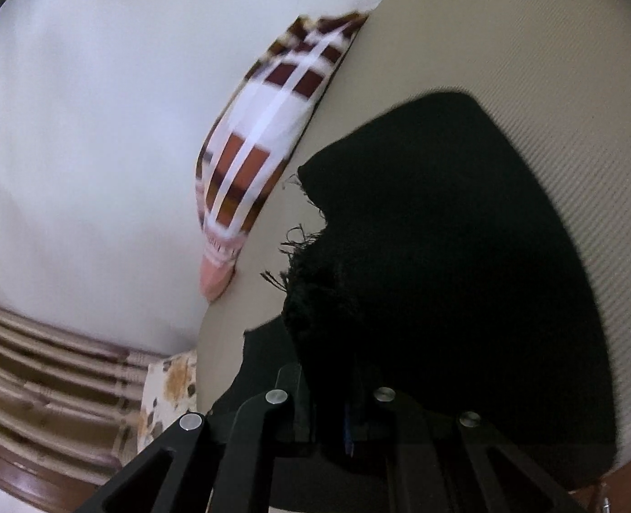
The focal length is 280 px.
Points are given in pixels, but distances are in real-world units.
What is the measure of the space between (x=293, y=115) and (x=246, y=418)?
45.0cm

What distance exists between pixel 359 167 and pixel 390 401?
13.6 centimetres

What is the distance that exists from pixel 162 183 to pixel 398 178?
0.70 m

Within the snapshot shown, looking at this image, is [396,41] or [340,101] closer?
[396,41]

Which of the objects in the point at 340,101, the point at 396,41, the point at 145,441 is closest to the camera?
the point at 396,41

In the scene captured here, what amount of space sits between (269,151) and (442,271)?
16.18 inches

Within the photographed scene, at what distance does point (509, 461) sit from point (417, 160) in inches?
5.31

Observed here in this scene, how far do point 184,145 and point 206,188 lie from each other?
0.16m

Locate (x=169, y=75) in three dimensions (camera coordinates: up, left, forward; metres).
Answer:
(0.408, 0.329, 0.464)

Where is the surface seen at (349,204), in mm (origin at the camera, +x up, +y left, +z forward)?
(30, -20, 161)

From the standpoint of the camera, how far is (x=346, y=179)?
17.1cm

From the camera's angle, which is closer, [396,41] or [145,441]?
[396,41]

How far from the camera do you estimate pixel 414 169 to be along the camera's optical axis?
13.1 cm

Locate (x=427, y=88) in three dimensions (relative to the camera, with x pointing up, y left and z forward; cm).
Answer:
(14.9, -9.6, 19.8)

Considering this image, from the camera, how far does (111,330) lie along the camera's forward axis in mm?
1029

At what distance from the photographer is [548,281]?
0.07 meters

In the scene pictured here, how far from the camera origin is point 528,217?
0.273 ft

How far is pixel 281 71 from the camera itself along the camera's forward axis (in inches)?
16.08

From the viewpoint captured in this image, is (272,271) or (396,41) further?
(272,271)

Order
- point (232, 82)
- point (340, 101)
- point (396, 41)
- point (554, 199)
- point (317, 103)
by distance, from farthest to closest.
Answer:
point (232, 82) > point (317, 103) > point (340, 101) > point (396, 41) > point (554, 199)

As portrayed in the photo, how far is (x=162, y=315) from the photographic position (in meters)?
1.03

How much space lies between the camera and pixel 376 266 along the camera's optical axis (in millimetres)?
124

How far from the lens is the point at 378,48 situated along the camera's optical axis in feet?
0.98
